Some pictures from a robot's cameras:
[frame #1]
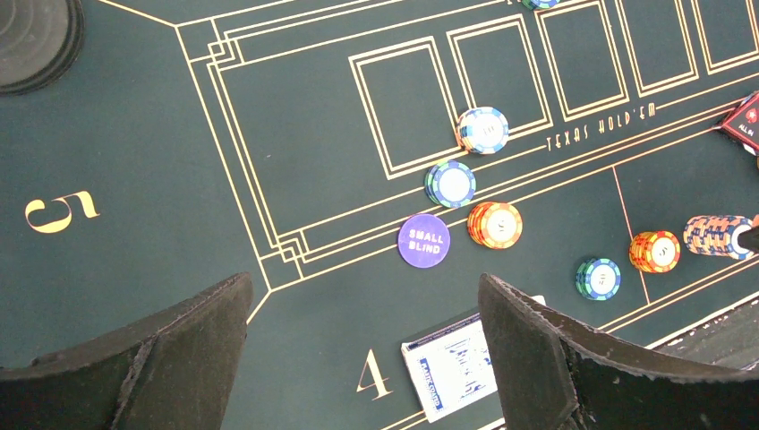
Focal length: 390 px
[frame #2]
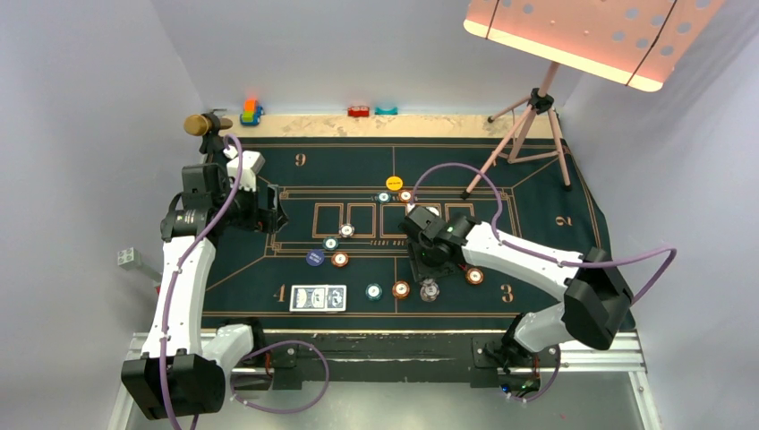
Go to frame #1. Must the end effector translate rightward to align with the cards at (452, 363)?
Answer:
Yes.
